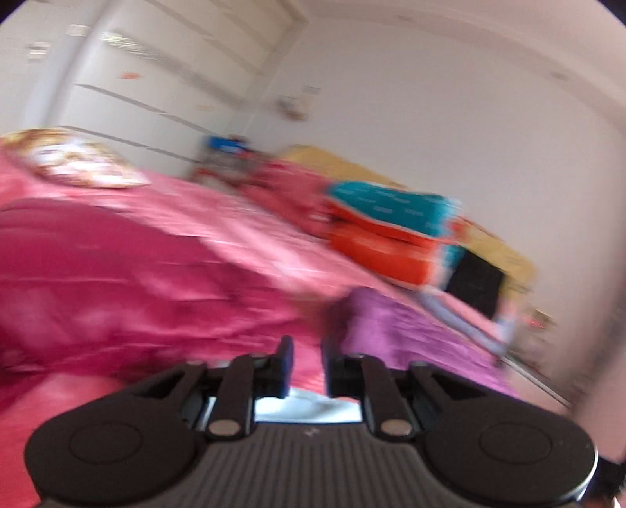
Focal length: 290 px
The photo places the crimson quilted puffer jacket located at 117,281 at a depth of 0.19 metres.
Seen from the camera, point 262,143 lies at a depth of 2.40 metres.
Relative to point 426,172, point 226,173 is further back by 0.37 metres.
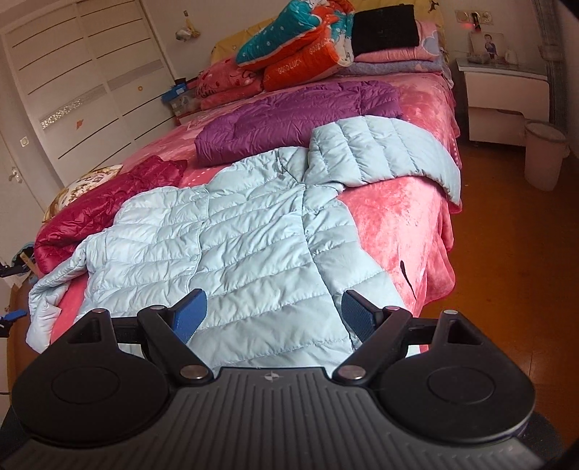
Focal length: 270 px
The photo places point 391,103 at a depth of 0.50 metres.
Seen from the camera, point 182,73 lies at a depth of 2.50 metres.
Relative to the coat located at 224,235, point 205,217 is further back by 0.06 metres.
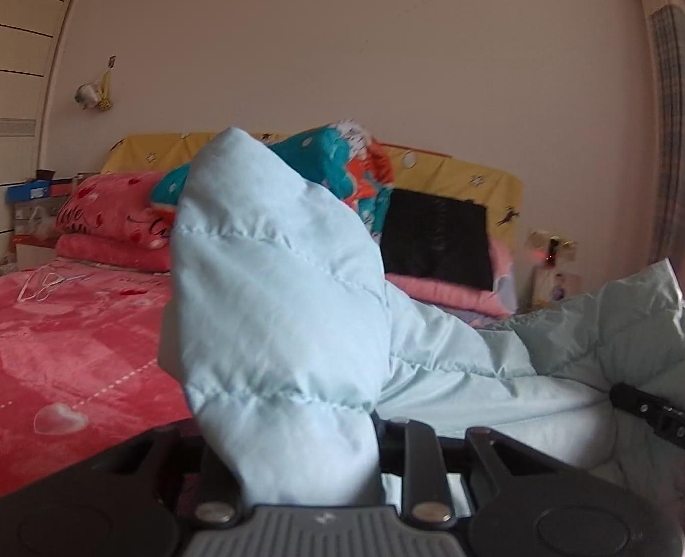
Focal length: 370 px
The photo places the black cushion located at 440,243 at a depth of 1.11 metres.
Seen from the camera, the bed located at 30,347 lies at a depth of 0.50 metres.
